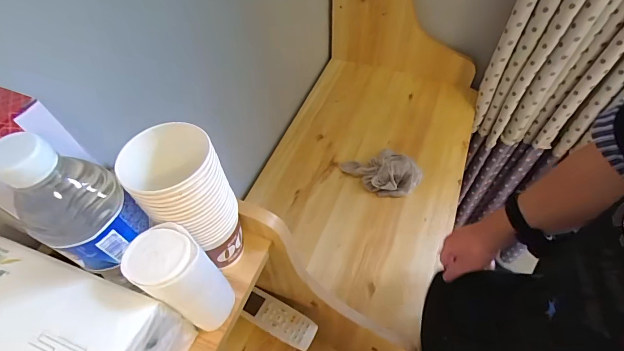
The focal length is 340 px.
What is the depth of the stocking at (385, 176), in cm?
83.1
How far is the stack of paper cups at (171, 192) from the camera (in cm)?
32.3
